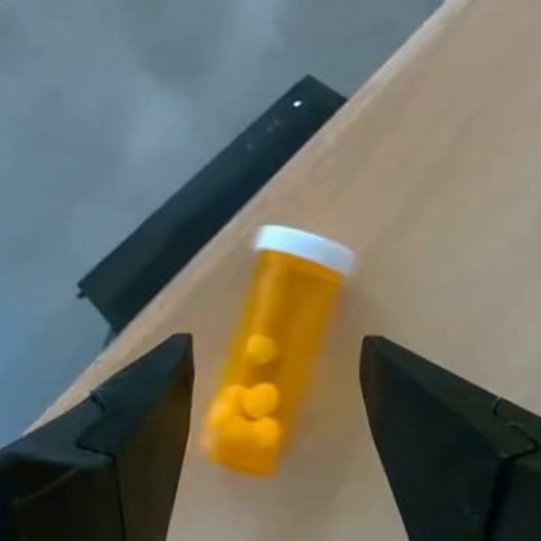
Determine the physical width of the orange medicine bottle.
Roughly 24 mm

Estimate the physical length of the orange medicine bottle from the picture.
Roughly 68 mm

